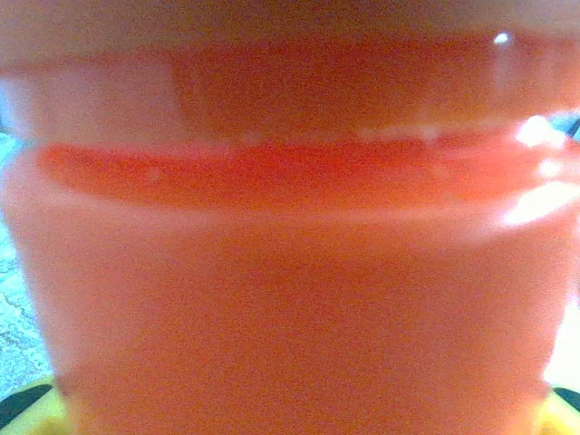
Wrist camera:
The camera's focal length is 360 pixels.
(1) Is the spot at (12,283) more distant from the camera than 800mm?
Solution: no
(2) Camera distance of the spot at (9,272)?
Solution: Its depth is about 37.4cm.
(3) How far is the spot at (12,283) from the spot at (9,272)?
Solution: About 1.6cm, straight-line.
